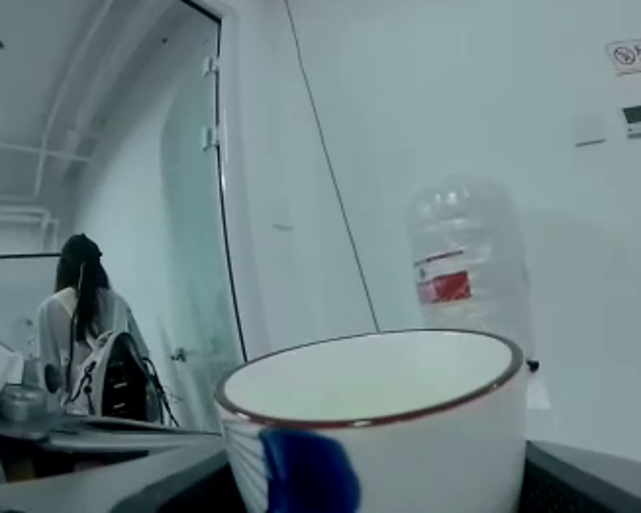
Prompt: Estimate the distance between the camera and the cup at 389,488.
Response: about 5.3 cm

Prompt: What's the as-the-crow-flies distance from point 351,118 to the cup at 389,488?
Response: about 106.1 cm

Prompt: Give the 3D distance separating point 306,290 and point 144,67.
Response: about 175.6 cm

Prompt: distance camera point 532,153
Response: about 66.0 cm

Prompt: Find the depth of point 144,67.
Response: about 161.5 cm

